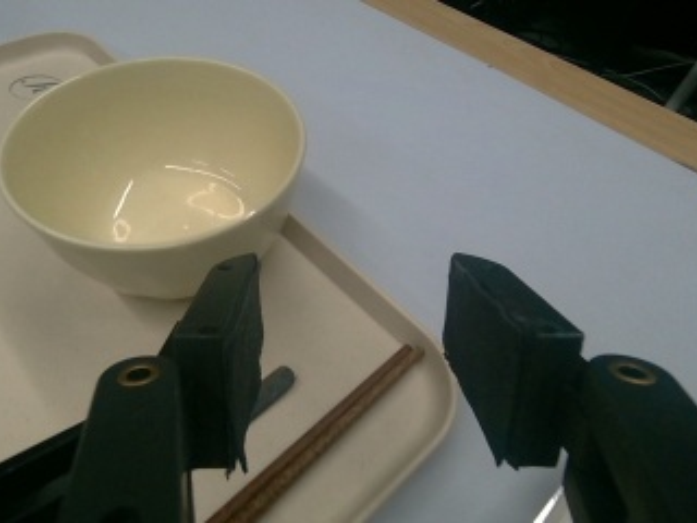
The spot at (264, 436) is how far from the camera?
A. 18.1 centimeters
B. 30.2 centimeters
A. 18.1 centimeters
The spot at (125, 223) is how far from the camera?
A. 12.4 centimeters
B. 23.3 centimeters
B. 23.3 centimeters
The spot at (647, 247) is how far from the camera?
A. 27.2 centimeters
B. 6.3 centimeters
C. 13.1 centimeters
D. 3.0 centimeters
A. 27.2 centimeters
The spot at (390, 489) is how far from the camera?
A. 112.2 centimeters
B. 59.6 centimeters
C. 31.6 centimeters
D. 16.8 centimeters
D. 16.8 centimeters
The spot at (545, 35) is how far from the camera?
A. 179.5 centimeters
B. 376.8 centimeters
A. 179.5 centimeters
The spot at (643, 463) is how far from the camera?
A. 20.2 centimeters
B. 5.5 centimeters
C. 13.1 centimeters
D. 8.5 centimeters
B. 5.5 centimeters
